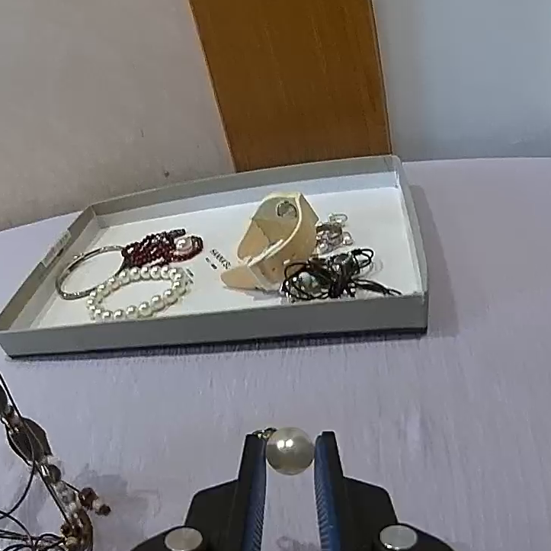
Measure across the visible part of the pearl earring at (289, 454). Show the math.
True size ~ 1.3 cm
Edge pixels: (289, 427), (289, 475)
Size in pixels = 475 - 427 = 48 px
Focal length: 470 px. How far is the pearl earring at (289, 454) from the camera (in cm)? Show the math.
Depth = focal length * true size / size in pixels = 470 * 1.3 / 48 = 12.7 cm
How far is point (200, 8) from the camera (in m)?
0.358
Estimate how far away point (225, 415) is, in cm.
23.7
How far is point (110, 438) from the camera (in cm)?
23.9
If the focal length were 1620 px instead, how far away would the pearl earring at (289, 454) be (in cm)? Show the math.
Depth = focal length * true size / size in pixels = 1620 * 1.3 / 48 = 43.9 cm
